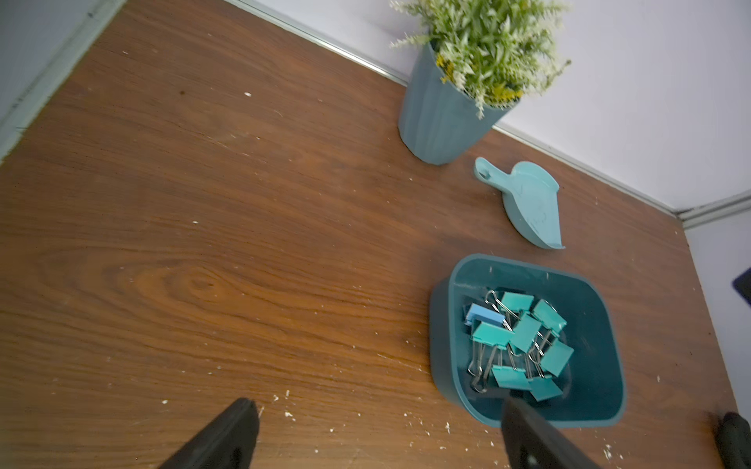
<question>Holding the teal clip at (543, 311) still, which way must the gripper be shifted, right or left as the camera sees it, to end up at the teal clip at (543, 311)?</question>
<answer>Right.</answer>
<question>If this photo were rotated 180 degrees, which side would the dark teal storage box at (590, 404) be on, left or right?</question>
<answer>Left.</answer>
<question>Bucketing x into two bins where bin 0 is the right half, which does the part of the dark teal storage box at (590, 404) fall in, column 0 or column 1?</question>
<answer>Column 0.</answer>
<question>Is more or less of the teal clip at (543, 311) found on the photo's left half than on its right half?</question>
<answer>Less.</answer>
